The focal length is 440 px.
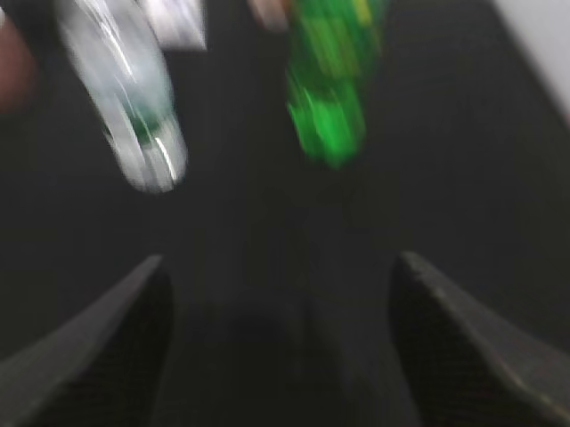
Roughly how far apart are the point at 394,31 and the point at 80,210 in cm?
41.7

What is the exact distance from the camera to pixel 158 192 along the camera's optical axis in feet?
1.272

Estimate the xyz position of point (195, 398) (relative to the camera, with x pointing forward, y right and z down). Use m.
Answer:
(0.285, -0.059, 0.130)

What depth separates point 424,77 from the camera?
492 millimetres

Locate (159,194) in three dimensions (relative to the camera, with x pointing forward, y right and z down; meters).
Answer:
(0.387, -0.112, -0.003)

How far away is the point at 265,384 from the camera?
0.291 meters

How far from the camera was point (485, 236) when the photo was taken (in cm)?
36.3

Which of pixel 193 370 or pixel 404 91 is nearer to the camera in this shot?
pixel 193 370

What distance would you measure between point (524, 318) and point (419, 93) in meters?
0.254

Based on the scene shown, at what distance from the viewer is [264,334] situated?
312 mm

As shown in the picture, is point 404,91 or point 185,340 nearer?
point 185,340

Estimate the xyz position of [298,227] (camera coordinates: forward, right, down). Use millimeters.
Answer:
(368, 10, 25)

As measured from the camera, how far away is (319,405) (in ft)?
0.931

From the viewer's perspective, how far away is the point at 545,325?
0.317 metres

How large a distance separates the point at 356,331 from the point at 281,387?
0.214 ft

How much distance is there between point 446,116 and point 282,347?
290mm

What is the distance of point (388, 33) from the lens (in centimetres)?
54.6

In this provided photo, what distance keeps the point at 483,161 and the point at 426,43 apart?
194 mm

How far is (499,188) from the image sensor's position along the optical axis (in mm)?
394
